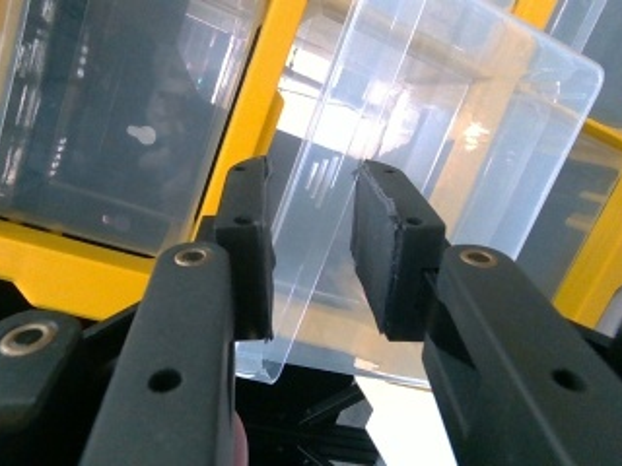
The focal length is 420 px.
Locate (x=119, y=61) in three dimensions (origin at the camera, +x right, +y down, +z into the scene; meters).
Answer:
(-0.070, -0.063, 0.150)

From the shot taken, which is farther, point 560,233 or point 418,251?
point 560,233

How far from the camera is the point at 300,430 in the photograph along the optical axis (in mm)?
1291

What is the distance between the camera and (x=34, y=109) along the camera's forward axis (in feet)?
0.474

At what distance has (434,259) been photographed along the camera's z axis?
8.6cm

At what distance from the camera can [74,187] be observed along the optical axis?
15.6 cm

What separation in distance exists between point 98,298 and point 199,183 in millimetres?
58

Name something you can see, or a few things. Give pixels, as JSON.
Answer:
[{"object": "clear plastic drawer", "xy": [461, 117]}]

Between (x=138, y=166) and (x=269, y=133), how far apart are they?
0.052m

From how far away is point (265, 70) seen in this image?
0.502 feet

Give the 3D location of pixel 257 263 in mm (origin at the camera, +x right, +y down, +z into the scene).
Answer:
(-11, 6, 83)

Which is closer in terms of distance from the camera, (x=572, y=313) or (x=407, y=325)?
(x=407, y=325)

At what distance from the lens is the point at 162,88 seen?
156mm

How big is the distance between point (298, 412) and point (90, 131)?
1.329 metres

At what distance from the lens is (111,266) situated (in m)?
0.152

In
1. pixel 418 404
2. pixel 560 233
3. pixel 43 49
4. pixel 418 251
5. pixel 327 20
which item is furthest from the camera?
pixel 418 404

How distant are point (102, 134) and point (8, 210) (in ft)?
0.147

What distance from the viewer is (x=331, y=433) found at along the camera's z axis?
1.324 metres
